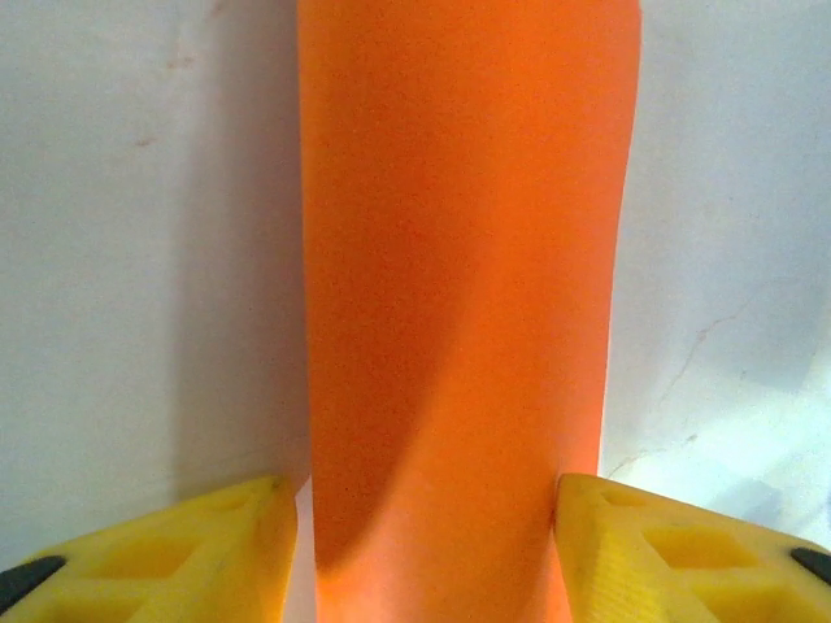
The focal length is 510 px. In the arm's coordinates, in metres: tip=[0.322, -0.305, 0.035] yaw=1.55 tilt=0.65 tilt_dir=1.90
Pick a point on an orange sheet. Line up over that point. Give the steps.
Orange sheet: at (469, 123)
Where the gripper would land: (424, 500)
Gap right in the picture: about 0.007 m
Gap up in the picture: about 0.065 m
Picture right, in the arm's axes = (cos(yaw), sin(yaw)) = (cos(1.55), sin(1.55)) = (0.021, 1.000)
Picture up, in the arm's axes = (-sin(yaw), cos(yaw)) = (-1.000, 0.021)
Move = gap right * picture right + gap up * picture up = 0.007 * (0.021, 1.000) + 0.065 * (-1.000, 0.021) = (-0.065, 0.008) m
Target = tip + move = (0.322, -0.305) + (-0.065, 0.008) = (0.257, -0.297) m
Distance to move = sqrt((-0.065)^2 + 0.008^2) = 0.065 m
Lined up already (within 0.02 m)? 0.065 >= 0.02, so no
